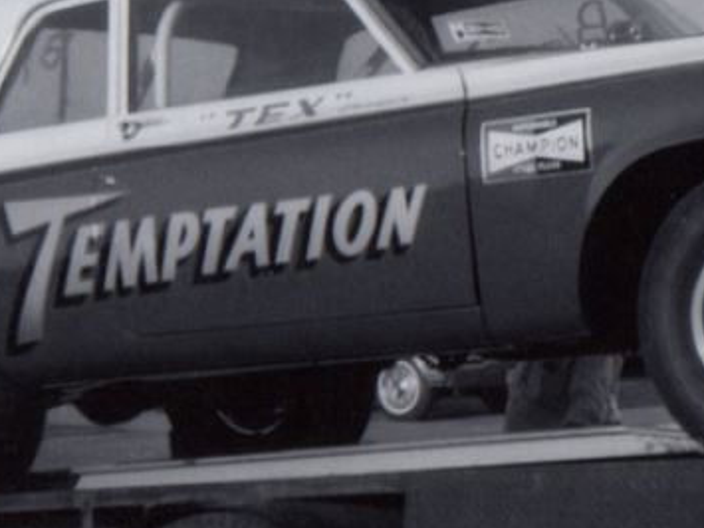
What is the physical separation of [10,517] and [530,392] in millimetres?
3046

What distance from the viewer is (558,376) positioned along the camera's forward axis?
9054mm

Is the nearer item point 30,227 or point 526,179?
point 526,179

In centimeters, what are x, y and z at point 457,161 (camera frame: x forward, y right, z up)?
(569, 25, 25)

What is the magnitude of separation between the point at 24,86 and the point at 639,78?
2173 millimetres

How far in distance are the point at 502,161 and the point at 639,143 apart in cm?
42

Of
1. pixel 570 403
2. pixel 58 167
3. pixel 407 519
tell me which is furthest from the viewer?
pixel 570 403

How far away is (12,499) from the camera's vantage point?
6320 mm

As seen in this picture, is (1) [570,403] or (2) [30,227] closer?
(2) [30,227]

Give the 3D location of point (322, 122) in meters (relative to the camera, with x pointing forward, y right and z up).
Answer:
(6.00, -0.08, 0.36)

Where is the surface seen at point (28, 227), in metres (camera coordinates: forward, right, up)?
(6.57, -0.90, 0.10)

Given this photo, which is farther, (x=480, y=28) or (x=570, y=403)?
(x=570, y=403)

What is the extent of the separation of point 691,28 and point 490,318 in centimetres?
162

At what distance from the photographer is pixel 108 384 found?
6.69m

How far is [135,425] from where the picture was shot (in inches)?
794

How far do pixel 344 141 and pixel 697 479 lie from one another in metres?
1.48

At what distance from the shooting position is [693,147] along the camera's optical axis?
5329 mm

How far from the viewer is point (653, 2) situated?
6.83 m

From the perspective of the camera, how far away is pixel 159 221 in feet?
20.6

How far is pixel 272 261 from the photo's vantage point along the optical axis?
6012 mm

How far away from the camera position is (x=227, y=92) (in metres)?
6.38

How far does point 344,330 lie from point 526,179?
2.22ft

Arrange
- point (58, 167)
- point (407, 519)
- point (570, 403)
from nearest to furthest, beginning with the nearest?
point (407, 519) < point (58, 167) < point (570, 403)
